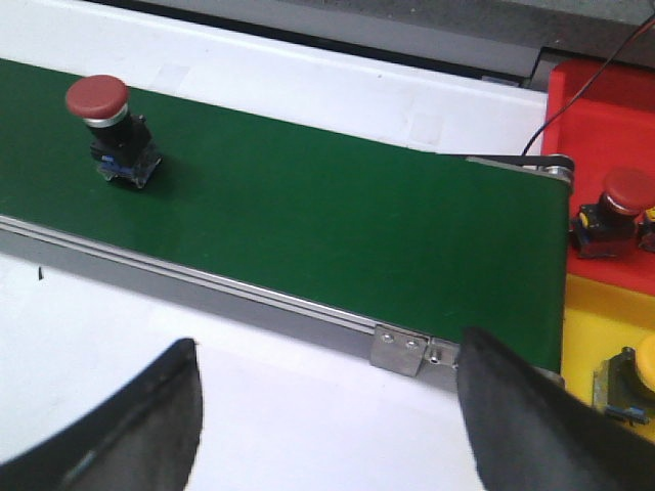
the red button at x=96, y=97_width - 37 millimetres
